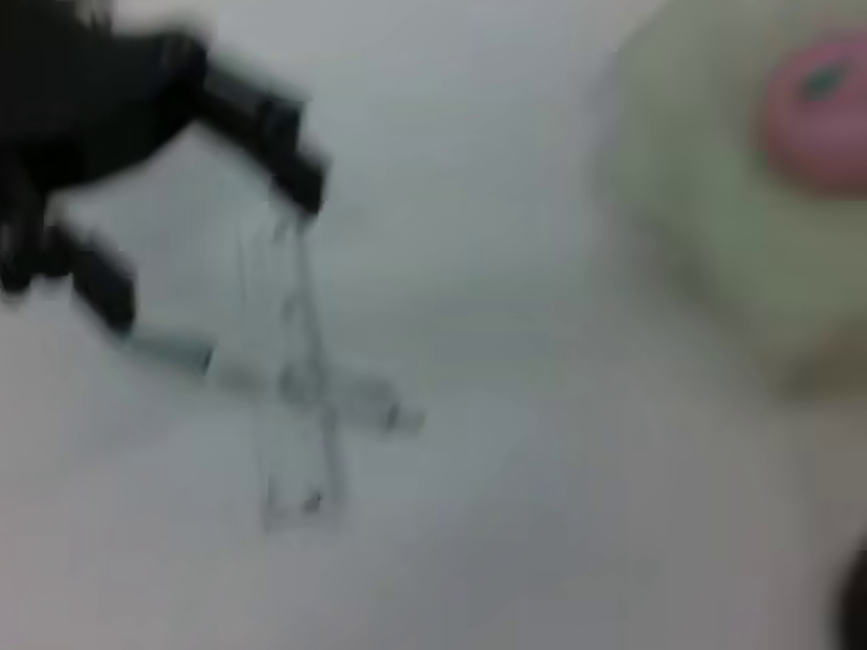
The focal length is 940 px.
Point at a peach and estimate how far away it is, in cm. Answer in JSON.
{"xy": [817, 114], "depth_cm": 39.1}
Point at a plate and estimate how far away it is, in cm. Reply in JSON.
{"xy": [713, 212], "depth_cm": 40.4}
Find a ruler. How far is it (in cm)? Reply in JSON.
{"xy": [287, 402], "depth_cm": 38.8}
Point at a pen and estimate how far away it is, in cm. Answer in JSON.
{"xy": [360, 406], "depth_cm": 38.1}
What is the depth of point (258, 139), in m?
0.35
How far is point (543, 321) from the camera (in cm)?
39.6
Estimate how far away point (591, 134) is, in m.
0.46
